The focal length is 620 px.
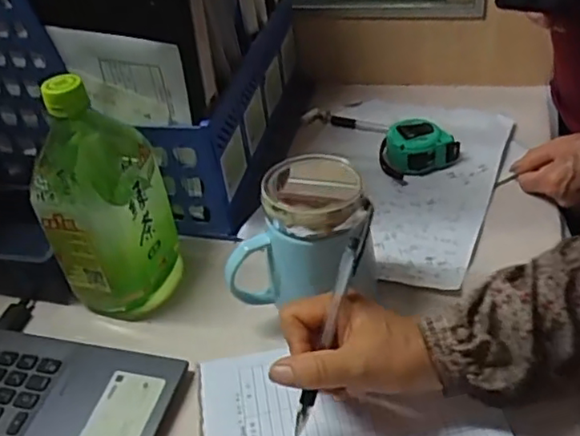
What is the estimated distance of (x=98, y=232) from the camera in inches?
18.95

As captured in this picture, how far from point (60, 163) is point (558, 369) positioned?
408 mm

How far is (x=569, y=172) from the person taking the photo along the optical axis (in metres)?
0.563

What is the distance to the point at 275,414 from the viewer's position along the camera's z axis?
1.468 feet

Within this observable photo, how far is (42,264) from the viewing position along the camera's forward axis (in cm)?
53.2

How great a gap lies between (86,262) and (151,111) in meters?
0.139

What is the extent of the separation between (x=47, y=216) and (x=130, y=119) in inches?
4.57

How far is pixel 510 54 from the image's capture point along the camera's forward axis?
0.758m

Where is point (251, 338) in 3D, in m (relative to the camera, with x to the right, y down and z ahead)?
(-0.032, 0.100, 0.513)

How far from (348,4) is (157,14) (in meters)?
0.308

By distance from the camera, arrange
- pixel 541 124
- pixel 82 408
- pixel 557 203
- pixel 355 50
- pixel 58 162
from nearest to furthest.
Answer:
pixel 82 408
pixel 58 162
pixel 557 203
pixel 541 124
pixel 355 50

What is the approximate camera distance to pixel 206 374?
1.585ft

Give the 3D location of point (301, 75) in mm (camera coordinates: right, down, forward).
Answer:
(15, -179, 780)

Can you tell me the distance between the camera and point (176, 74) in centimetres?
49.5

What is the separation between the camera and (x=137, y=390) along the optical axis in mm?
465

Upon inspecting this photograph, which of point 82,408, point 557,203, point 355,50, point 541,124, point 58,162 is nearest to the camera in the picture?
point 82,408

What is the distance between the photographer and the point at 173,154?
55.6 centimetres

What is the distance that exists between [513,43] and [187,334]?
1.714 ft

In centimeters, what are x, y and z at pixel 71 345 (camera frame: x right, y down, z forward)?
(-17.7, 10.3, 50.3)

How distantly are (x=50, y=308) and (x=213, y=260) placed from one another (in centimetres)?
15.1

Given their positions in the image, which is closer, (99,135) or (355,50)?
(99,135)

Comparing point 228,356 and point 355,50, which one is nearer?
point 228,356
